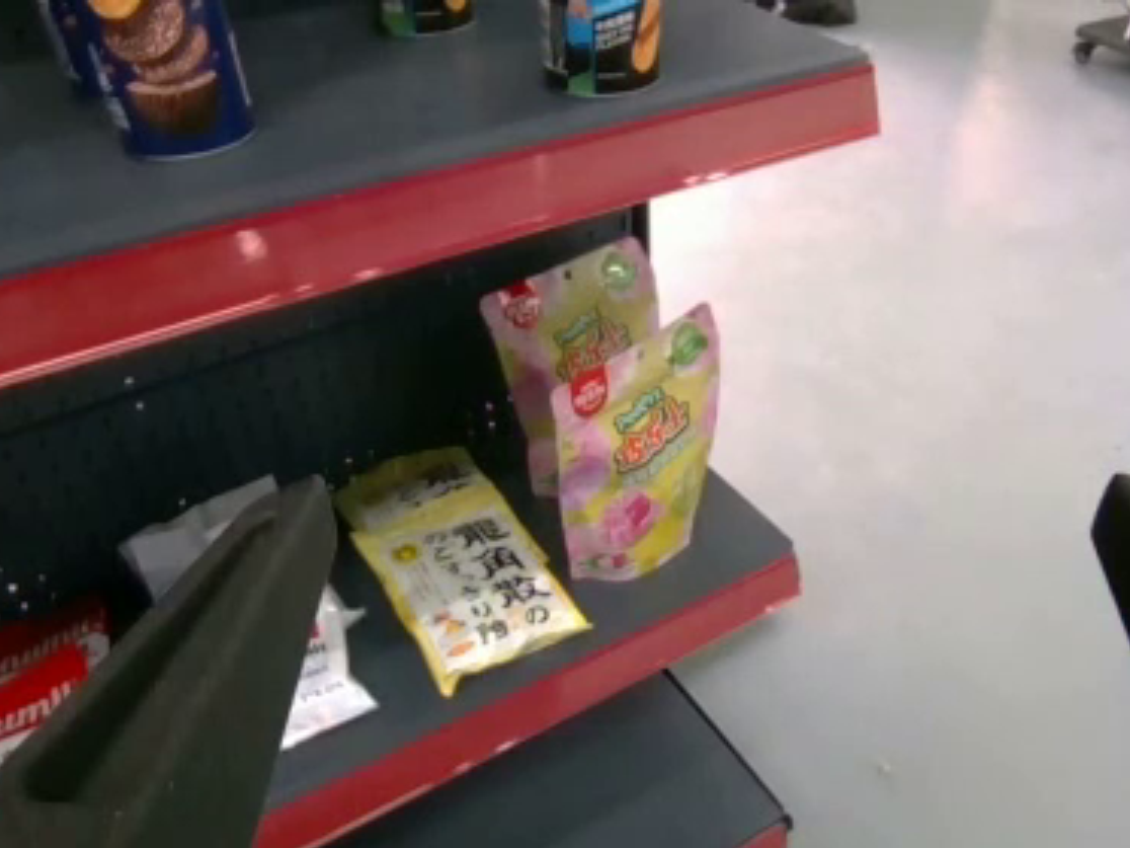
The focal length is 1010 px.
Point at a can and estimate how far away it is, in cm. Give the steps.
Pixel: (144, 77)
Edge pixels: (100, 87), (235, 51)
Apparent size = √((235 − 100)² + (87 − 51)²) = 140 px
Real size ≈ 6.3 cm
Distance from the camera = focal length × real size ÷ apparent size = 1010 × 6.3 ÷ 140 = 45.5 cm
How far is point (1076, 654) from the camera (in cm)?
141.4
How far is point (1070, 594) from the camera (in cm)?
149.3
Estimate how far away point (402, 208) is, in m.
0.455
